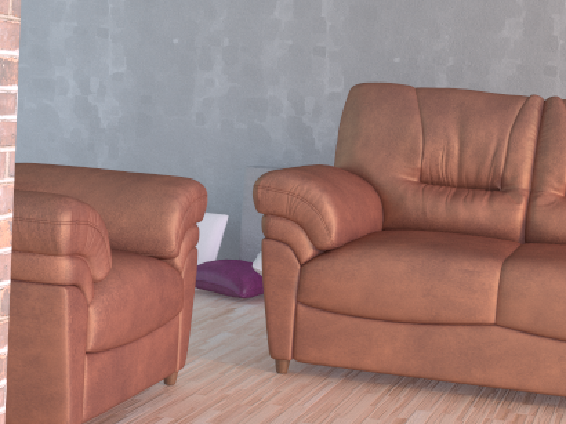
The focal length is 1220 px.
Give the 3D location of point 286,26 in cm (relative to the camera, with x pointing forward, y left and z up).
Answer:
(565, -2, 84)

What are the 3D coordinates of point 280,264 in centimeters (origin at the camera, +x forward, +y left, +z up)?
(391, 0, -17)

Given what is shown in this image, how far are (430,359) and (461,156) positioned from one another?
36.9 inches

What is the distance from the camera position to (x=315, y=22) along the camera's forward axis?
561 cm

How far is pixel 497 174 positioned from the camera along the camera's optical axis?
4.38 m

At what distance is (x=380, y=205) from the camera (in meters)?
4.44

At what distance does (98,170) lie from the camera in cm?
377

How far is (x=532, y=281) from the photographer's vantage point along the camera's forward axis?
3.67m

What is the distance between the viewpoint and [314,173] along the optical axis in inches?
159

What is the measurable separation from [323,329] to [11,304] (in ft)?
3.91

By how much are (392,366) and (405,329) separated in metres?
0.13

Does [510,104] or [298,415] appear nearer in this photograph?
[298,415]

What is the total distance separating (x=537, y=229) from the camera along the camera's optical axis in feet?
13.9

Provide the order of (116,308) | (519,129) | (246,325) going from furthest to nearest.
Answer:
(246,325), (519,129), (116,308)

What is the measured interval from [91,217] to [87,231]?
40 millimetres

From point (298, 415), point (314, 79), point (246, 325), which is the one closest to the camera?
point (298, 415)

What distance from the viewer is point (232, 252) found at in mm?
5820

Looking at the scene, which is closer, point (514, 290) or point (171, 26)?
point (514, 290)

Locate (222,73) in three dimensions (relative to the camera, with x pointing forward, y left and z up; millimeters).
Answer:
(5764, 269, 634)

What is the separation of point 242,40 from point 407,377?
7.35 feet

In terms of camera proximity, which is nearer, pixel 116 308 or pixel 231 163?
pixel 116 308

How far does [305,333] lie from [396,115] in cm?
102

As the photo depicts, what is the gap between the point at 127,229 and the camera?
358cm
